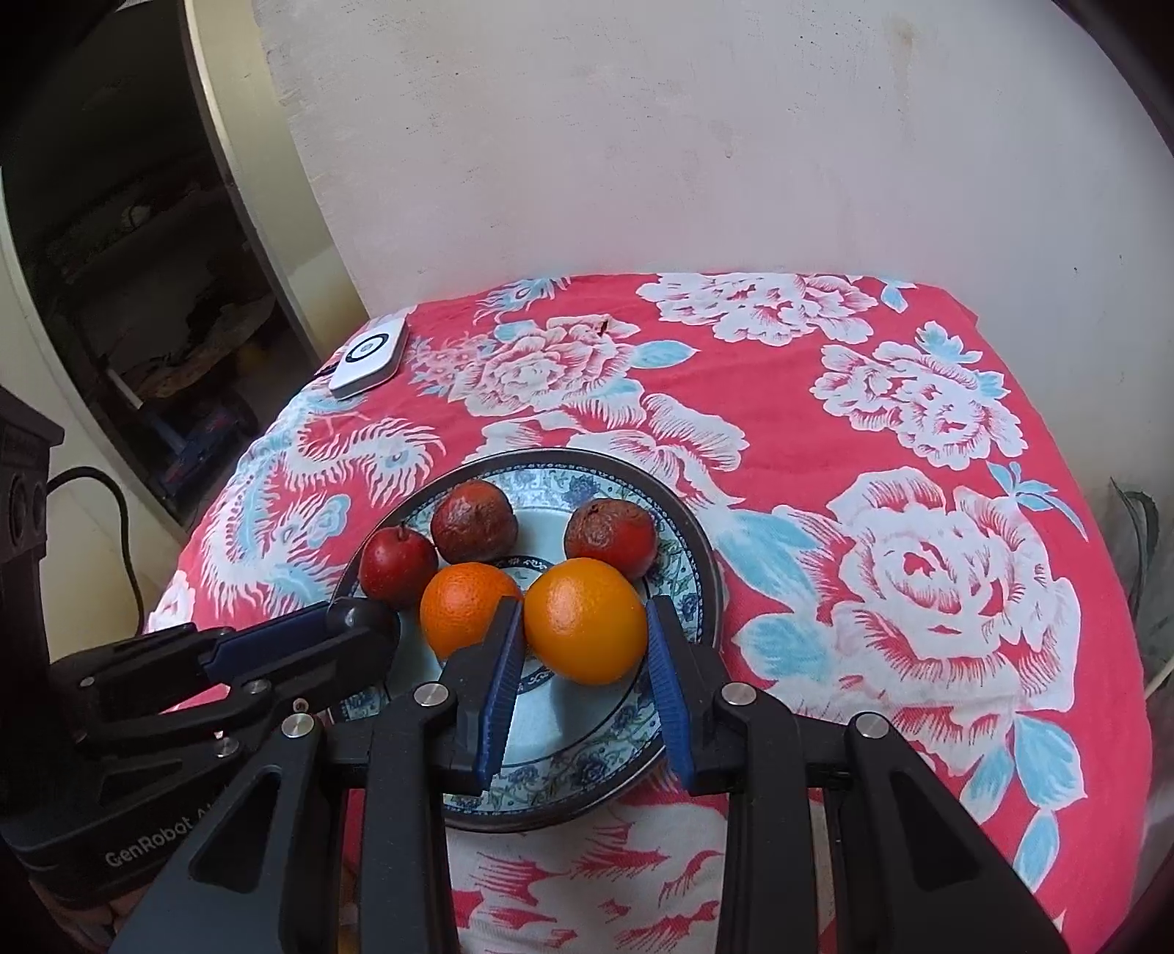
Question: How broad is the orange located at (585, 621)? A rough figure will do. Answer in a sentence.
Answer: The physical width of the orange located at (585, 621) comes out to 31 mm.

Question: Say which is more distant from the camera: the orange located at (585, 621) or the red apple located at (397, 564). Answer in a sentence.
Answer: Comparing the orange located at (585, 621) with the red apple located at (397, 564), the object at greater depth is the red apple.

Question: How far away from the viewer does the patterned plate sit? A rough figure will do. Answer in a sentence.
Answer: The patterned plate has a depth from the camera of 119 mm.

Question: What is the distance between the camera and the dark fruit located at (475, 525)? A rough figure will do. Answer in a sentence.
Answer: The camera depth at the dark fruit located at (475, 525) is 155 mm.

